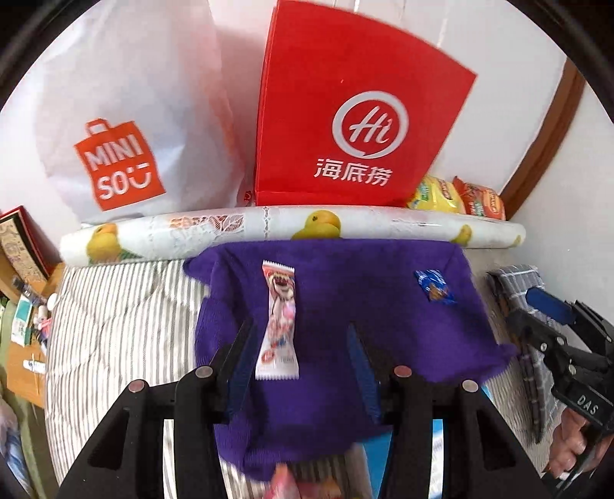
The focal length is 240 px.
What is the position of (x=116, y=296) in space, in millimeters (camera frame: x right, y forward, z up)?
(-217, 211, -34)

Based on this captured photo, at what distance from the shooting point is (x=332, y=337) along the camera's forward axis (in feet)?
0.77

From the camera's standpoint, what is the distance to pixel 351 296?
26.6 cm

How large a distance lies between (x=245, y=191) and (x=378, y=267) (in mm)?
202

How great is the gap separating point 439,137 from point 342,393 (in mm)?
309

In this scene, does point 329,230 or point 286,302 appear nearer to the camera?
point 286,302

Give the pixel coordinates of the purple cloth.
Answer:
(338, 307)

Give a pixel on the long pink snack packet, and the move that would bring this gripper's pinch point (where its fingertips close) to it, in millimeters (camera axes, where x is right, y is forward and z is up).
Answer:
[279,323], offset (-21, 81, -17)

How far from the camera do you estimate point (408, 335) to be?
25.0 cm

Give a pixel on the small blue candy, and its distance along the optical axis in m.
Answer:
(434,285), 0.284 m

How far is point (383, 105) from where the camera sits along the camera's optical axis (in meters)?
0.18

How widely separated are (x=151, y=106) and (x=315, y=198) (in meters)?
0.22

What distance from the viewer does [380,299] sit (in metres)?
0.27

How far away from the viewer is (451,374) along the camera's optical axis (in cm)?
22.6

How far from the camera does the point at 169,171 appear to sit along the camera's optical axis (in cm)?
18.2

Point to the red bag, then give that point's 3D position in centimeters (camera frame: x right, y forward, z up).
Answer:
(357, 115), at (5.4, 19.6, 15.0)

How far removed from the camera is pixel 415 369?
8.85 inches

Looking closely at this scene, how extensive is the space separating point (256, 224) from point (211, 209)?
0.168ft

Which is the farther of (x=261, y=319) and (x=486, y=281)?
(x=486, y=281)

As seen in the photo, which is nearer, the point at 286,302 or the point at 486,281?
the point at 286,302

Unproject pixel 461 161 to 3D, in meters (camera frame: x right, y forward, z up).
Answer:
(0.350, 0.398, 0.234)
